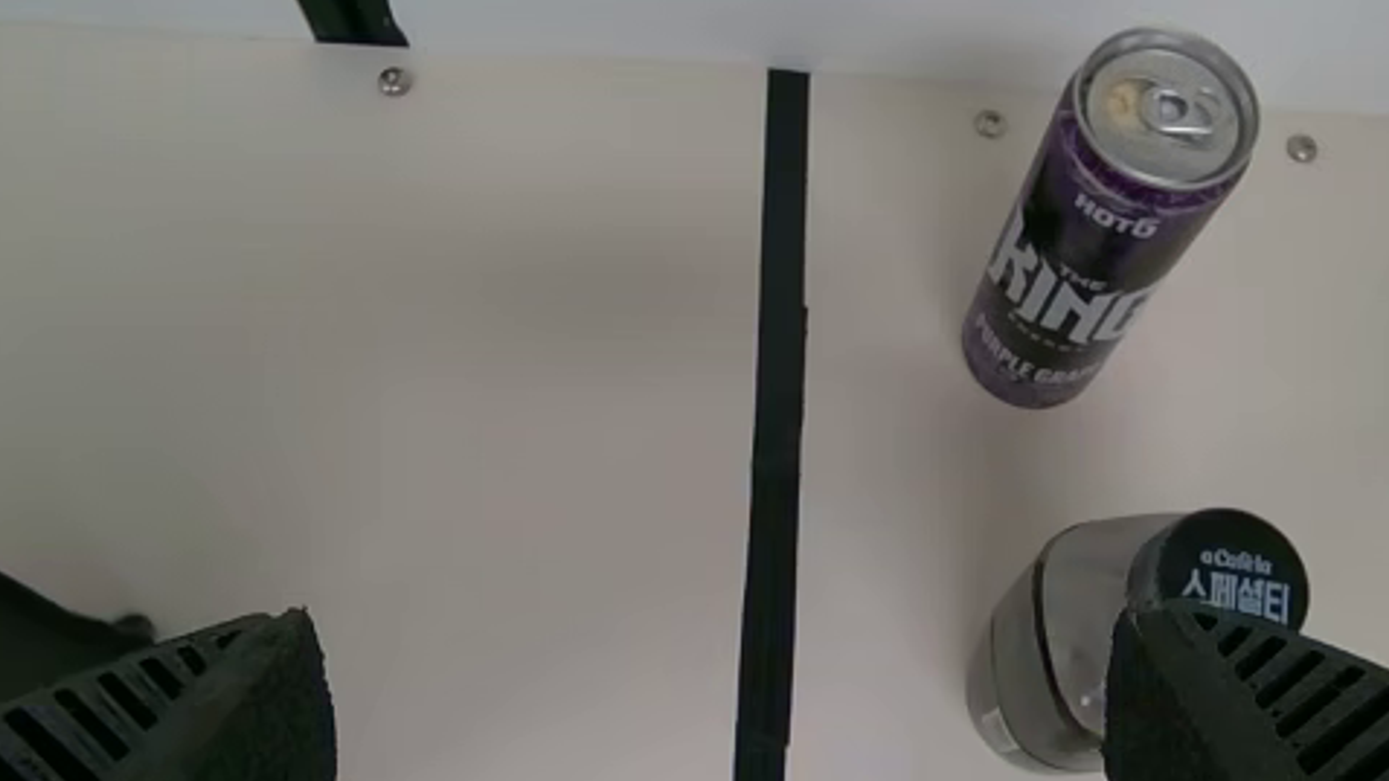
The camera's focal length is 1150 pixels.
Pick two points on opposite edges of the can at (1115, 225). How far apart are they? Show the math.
Physical size ~ 5.3 cm
Edges: (1026, 181), (1179, 258)
Size in the image = sqrt((1179 - 1026)**2 + (258 - 181)**2) = 171 px
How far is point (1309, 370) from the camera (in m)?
0.474
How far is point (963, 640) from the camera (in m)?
0.432
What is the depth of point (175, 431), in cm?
43.5
